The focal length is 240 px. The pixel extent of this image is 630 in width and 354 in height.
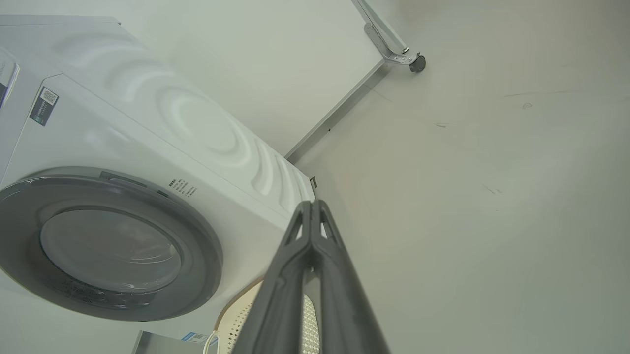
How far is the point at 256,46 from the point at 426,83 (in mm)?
665

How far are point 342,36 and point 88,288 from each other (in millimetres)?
1187

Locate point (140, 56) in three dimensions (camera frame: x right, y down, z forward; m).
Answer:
(-0.435, -0.303, 0.591)

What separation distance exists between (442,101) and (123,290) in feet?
3.510

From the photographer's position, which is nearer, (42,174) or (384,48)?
(42,174)

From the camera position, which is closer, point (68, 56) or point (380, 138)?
point (68, 56)

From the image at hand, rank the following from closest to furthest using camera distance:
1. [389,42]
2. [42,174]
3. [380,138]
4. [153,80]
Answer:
[42,174], [153,80], [380,138], [389,42]

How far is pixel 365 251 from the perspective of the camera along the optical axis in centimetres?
64.5

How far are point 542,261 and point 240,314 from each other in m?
0.703

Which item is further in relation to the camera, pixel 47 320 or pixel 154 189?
pixel 47 320

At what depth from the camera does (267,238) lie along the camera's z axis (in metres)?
0.598

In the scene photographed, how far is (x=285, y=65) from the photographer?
3.319 feet

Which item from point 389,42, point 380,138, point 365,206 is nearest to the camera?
point 365,206

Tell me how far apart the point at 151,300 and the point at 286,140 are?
0.795m

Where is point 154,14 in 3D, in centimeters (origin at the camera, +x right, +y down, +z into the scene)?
(-56.4, -57.7, 83.0)

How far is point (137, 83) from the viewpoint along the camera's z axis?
51.0 cm

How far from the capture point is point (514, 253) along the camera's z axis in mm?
417

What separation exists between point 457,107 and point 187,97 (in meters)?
0.761

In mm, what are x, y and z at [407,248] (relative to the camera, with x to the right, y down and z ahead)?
(214, 165, 565)

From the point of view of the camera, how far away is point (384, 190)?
726 millimetres

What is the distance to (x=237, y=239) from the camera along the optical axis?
581 millimetres

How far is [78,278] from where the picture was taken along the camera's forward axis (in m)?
0.573

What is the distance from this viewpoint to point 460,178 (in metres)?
0.577
